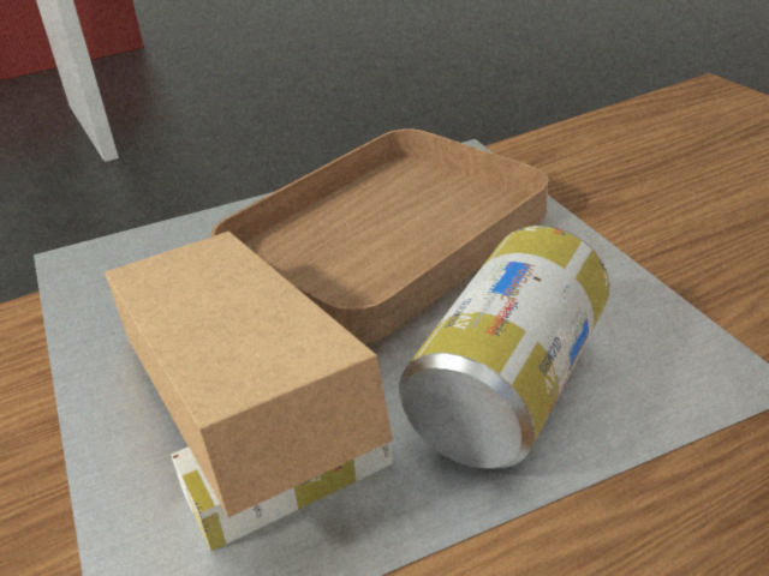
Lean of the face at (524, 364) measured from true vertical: 49°
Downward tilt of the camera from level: 36°
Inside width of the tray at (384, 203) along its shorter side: 5.5 inches
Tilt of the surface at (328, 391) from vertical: 11°
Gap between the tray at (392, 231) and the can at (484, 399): 1.3 inches
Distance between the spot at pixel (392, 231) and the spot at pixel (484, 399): 8.8 inches
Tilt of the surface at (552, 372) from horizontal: 68°
